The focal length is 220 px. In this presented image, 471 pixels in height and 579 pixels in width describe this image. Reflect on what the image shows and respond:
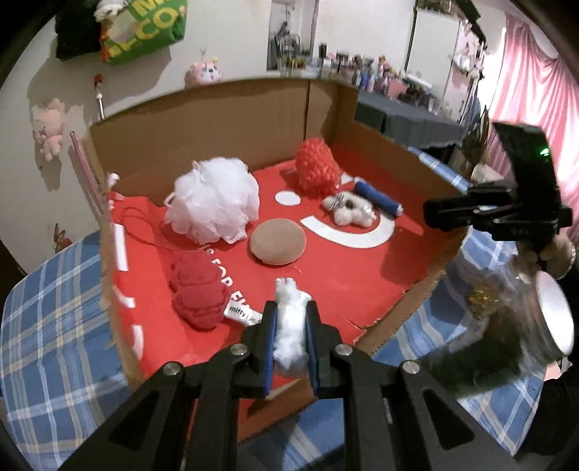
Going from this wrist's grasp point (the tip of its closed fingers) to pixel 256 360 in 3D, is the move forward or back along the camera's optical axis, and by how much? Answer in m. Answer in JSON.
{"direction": "back", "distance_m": 0.054}

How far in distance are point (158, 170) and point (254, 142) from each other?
132 mm

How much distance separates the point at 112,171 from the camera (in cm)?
17.2

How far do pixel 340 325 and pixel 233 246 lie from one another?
0.125 m

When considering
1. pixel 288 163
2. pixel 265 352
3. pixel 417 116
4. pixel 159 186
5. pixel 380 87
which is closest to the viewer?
pixel 265 352

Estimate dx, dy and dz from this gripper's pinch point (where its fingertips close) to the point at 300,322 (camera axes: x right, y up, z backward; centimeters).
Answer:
(0.5, 0.0, 2.3)

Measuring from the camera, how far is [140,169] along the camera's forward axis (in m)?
0.197

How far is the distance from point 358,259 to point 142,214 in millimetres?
235

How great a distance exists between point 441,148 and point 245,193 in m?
1.791

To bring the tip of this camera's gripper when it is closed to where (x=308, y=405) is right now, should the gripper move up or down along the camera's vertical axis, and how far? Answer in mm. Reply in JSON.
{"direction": "down", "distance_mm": 48}

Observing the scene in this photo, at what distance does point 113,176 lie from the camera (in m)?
0.158

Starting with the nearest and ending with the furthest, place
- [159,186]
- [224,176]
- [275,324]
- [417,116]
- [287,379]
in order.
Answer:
[275,324] → [287,379] → [224,176] → [159,186] → [417,116]

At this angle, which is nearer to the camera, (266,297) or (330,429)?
(330,429)

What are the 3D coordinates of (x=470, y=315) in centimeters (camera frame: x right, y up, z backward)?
(20.6, -7.2, -18.3)

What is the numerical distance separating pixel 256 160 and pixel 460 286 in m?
0.318

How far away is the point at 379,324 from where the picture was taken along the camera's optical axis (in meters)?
0.155

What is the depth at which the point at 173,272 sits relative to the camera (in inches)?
6.36

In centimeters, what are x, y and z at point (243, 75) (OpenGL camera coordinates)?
(-22.9, 86.9, -82.5)

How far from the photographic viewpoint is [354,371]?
0.066 m

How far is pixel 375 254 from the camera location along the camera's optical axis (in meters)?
0.225

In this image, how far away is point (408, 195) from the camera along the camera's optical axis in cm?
27.9

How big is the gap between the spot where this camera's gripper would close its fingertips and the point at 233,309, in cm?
5.3

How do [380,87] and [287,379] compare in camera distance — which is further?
[380,87]

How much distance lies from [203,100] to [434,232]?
0.331 m

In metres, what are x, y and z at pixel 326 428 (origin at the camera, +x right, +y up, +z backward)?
(0.026, -0.125, -0.118)

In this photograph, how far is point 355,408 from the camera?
0.050 m
